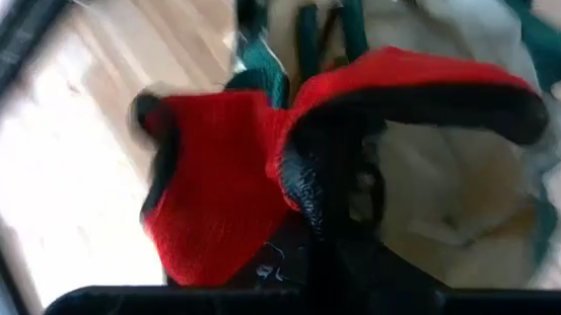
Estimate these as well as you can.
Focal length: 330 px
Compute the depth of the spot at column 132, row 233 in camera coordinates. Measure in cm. about 37.8 centimeters
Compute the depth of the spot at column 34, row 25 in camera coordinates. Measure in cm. about 46.9 centimeters
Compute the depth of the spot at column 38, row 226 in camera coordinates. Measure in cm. about 44.5 centimeters
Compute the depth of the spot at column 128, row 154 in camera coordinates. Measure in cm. about 39.3 centimeters
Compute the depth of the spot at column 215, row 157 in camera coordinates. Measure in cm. about 11.2 centimeters
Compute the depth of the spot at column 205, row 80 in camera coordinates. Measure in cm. about 35.9 centimeters
